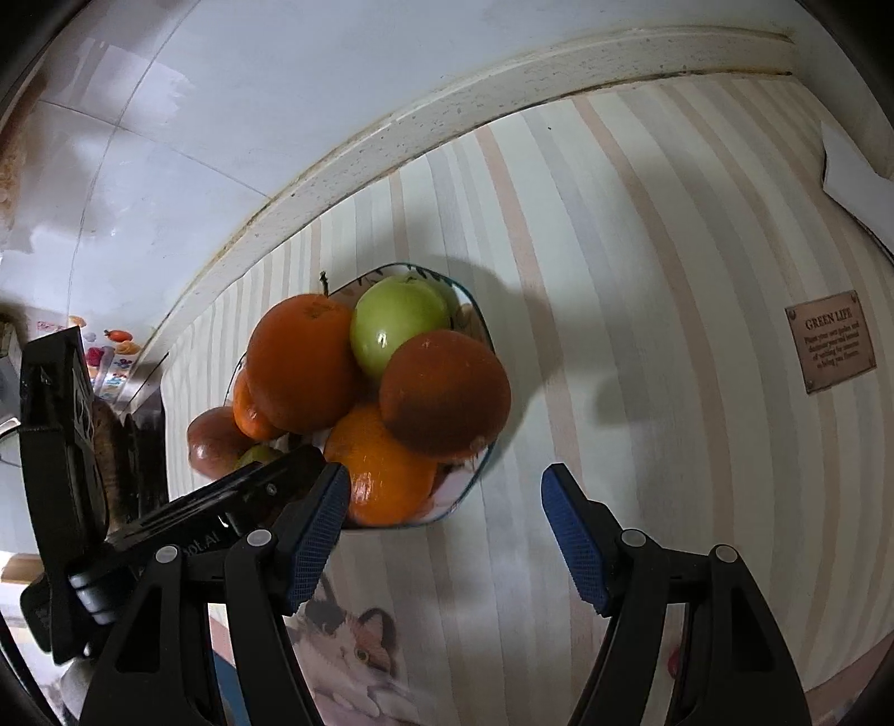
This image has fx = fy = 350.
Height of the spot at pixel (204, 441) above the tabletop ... 3 inches
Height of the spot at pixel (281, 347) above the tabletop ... 3 inches
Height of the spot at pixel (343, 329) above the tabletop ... 2 inches
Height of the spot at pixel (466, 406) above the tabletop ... 3 inches
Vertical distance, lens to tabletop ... 7 inches
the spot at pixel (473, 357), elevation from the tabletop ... 3 inches
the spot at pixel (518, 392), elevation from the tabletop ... 0 inches
